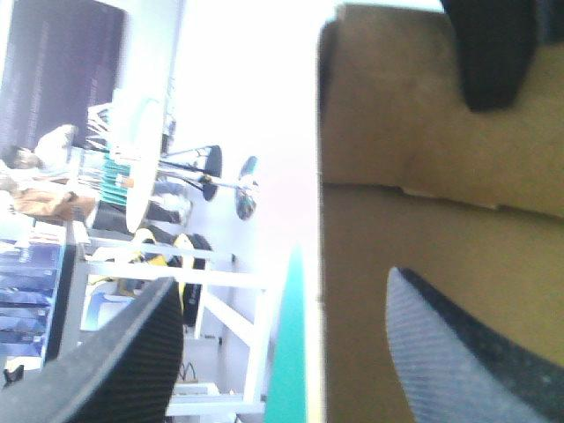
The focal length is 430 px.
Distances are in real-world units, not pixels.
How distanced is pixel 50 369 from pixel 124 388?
1.3cm

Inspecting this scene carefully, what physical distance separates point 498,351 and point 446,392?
1.4 centimetres

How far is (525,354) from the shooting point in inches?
2.98

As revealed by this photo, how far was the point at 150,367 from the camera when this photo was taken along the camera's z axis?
3.73 inches

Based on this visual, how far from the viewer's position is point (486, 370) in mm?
71

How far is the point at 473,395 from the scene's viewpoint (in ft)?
0.233

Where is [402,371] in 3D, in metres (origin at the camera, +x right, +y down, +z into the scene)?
(0.030, 0.045, 0.108)

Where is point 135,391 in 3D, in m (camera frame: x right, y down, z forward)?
(-0.028, 0.040, 0.087)

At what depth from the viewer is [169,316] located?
0.352 feet

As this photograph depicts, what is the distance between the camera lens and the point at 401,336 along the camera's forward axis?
10.7 centimetres

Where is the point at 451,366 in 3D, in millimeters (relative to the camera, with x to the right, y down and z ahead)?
(31, 32, 80)

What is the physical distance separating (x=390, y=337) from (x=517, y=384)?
0.167 feet

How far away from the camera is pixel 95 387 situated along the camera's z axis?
0.069 meters

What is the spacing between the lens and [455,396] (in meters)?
0.079

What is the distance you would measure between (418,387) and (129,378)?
0.062m

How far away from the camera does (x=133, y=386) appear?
86 mm
